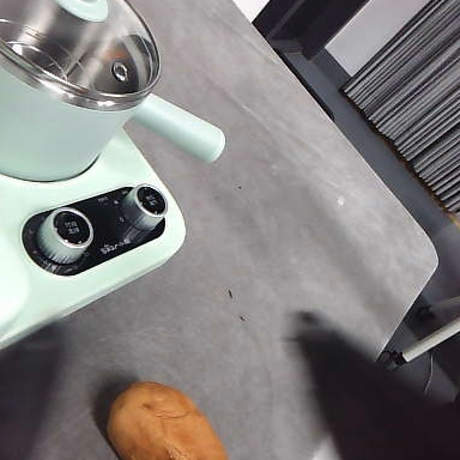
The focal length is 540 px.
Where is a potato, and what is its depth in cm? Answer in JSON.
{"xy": [168, 434], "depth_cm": 36.0}
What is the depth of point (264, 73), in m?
0.913
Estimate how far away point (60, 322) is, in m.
0.403
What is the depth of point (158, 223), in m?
0.441
